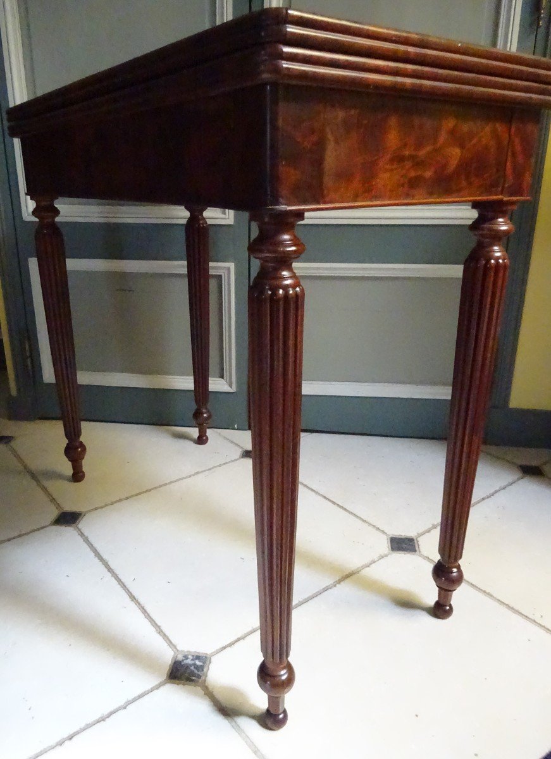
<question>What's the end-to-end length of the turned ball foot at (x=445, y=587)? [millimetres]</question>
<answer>Roughly 74 mm</answer>
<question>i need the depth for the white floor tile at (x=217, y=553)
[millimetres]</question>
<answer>Roughly 1249 mm</answer>
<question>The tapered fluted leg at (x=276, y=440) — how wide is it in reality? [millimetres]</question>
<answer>Roughly 49 mm</answer>
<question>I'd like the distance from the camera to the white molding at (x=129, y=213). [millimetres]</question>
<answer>Roughly 1564 mm</answer>
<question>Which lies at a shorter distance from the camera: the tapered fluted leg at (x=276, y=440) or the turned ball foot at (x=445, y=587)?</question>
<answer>The tapered fluted leg</answer>
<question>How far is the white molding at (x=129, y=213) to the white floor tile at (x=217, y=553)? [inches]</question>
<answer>Roughly 27.9 in</answer>
